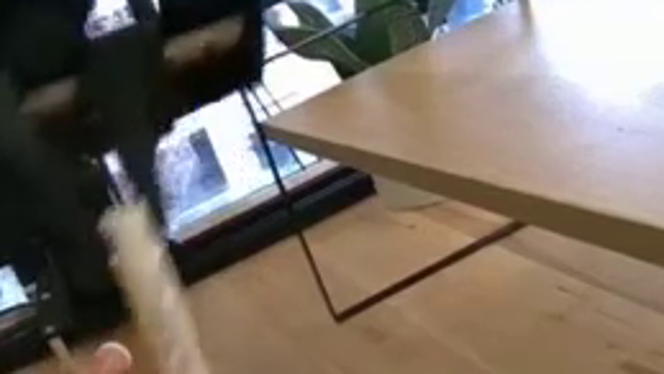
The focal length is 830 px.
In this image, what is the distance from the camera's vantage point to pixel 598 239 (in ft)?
0.774

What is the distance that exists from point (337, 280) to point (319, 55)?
0.195 metres

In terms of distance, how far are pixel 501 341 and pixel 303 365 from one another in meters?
0.124

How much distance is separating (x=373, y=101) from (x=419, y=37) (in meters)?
0.252

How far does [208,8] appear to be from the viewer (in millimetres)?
346

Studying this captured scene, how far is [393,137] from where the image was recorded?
37.1 centimetres

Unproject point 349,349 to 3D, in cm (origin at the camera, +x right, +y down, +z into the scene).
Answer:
(1.0, 10.2, 51.7)

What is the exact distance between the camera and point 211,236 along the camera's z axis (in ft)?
2.540

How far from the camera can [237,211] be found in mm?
810

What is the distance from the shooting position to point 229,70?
0.354 metres

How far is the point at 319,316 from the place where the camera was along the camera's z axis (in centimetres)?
58.2

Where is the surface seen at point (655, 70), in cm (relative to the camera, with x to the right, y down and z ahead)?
(11.5, -4.1, 32.6)

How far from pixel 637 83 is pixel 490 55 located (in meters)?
0.127

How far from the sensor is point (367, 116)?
41.9cm

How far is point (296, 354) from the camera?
539mm

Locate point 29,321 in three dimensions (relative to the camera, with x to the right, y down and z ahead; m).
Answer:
(-0.275, 0.122, 0.720)
